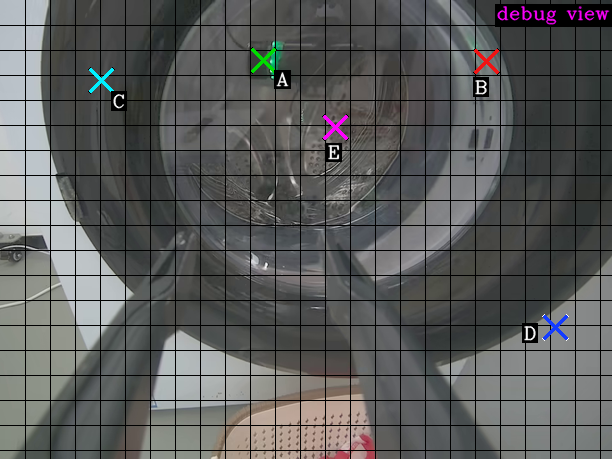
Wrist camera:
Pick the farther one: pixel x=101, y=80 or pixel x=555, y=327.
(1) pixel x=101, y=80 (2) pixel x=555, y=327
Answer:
2
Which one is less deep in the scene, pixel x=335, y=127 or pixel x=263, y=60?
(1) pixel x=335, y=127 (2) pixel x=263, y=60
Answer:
2
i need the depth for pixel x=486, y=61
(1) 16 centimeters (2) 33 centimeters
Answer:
2
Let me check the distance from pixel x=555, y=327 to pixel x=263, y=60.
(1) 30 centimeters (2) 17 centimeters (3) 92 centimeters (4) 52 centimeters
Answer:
3
